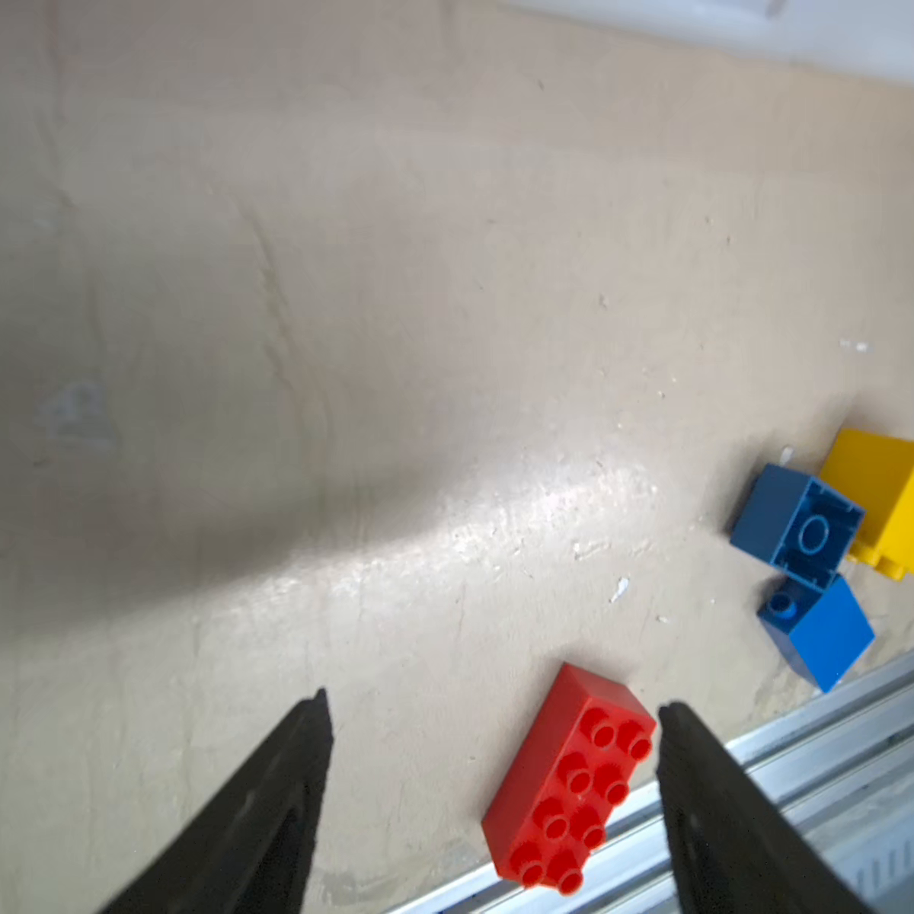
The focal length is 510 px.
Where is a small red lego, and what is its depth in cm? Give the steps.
Position in the image: (589, 740)
Opposite edges: (515, 757), (613, 807)
Size in pixels = √((613 - 515)² + (807 - 757)²) = 110 px
True size ≈ 3.7 cm
Depth = focal length · true size / size in pixels = 510 · 3.7 / 110 = 17.2 cm
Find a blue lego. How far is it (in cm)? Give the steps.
Position in the image: (797, 525)
Opposite edges: (749, 499), (846, 551)
Size in pixels = √((846 - 749)² + (551 - 499)²) = 110 px
True size ≈ 3.8 cm
Depth = focal length · true size / size in pixels = 510 · 3.8 / 110 = 17.6 cm
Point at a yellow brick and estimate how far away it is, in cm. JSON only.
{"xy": [909, 490], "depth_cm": 17.5}
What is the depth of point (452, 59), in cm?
13.7
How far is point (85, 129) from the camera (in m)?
0.12
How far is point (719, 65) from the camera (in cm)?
16.0
